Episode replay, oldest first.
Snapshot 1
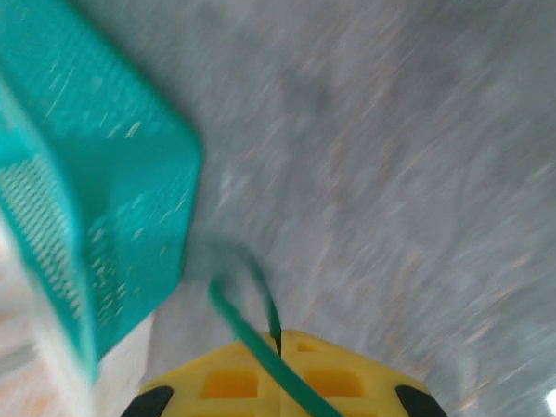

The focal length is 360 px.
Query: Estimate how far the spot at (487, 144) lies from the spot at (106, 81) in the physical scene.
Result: They're about 23.6 cm apart.
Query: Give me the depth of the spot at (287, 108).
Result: It's 19.1 cm away.
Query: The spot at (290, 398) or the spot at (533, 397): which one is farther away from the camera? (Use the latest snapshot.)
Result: Probably the spot at (533, 397).
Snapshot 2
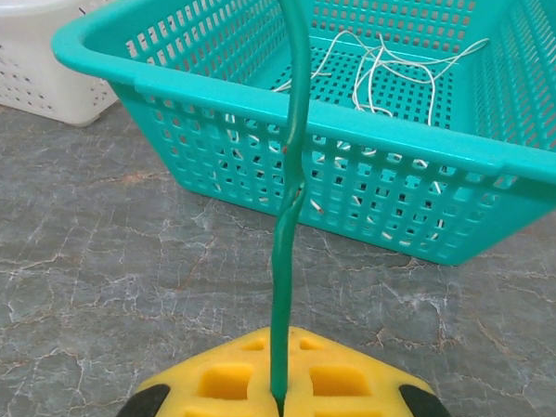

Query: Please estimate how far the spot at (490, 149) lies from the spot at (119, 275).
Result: ~18.9 cm
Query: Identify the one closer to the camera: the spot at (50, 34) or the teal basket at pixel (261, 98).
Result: The teal basket at pixel (261, 98) is nearer.
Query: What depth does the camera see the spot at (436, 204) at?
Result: Somewhere near 15.8 cm.
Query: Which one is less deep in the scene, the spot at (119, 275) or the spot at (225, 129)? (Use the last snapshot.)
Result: the spot at (225, 129)
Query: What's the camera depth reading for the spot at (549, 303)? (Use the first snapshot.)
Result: I'd say 13.1 cm.
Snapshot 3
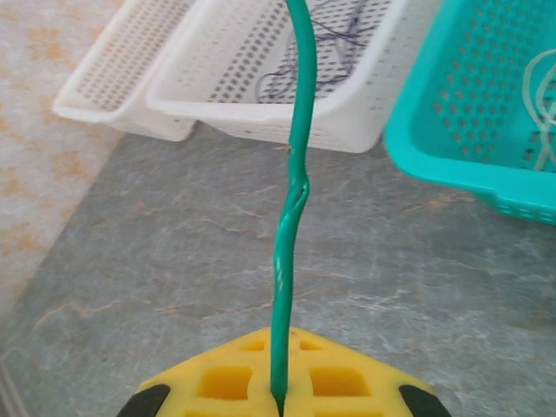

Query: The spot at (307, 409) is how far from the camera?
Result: The spot at (307, 409) sits about 5.8 cm away.
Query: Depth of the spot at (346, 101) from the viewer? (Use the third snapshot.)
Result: Approximately 22.0 cm.
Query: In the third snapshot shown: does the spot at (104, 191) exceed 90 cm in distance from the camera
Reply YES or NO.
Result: NO.
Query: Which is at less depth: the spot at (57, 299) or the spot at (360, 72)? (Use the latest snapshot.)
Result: The spot at (360, 72) sits closer.
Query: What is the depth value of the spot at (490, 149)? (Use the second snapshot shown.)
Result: About 11.9 cm from the camera.
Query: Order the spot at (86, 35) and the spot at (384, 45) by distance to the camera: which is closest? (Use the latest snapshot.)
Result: The spot at (384, 45), it seems.
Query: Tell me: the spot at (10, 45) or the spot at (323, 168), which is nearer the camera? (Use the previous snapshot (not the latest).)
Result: Going with the spot at (323, 168).
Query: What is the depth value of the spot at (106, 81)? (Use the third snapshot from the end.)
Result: Roughly 24.8 cm.
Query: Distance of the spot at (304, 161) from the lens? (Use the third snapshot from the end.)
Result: Maybe 19.4 cm.
